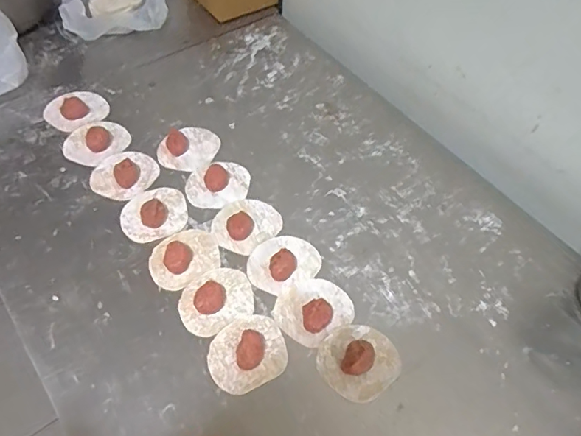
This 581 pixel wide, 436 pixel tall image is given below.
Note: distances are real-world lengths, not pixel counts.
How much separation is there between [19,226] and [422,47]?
0.616 m

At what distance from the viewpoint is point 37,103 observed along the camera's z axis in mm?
750

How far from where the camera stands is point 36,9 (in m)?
0.800

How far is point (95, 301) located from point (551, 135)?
60.1cm

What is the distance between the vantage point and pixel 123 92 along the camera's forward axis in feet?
2.456

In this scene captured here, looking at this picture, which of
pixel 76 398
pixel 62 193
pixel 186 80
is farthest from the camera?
pixel 186 80

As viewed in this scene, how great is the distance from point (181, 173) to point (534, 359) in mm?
497

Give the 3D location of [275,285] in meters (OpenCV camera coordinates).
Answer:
(-0.018, 0.081, 0.567)

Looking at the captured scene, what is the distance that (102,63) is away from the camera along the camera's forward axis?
0.780 m

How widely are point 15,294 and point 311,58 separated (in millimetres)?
562

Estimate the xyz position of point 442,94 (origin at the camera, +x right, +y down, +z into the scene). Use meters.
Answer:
(0.229, -0.186, 0.710)

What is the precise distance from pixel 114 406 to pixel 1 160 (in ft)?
1.284

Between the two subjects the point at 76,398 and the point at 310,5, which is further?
the point at 310,5

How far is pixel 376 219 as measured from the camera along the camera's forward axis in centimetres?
63.1

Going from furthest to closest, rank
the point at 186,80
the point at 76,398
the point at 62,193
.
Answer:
the point at 186,80 → the point at 62,193 → the point at 76,398

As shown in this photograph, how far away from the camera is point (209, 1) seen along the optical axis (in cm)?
81.6

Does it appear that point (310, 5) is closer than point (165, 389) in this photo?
No

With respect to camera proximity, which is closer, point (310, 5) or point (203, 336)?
point (203, 336)

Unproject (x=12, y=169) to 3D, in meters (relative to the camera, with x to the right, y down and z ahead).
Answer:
(-0.381, -0.067, 0.649)

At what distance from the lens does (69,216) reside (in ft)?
2.013

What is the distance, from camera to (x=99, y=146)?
67.2 centimetres

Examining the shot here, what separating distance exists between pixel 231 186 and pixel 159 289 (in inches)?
6.77

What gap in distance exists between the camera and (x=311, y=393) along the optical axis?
499 millimetres
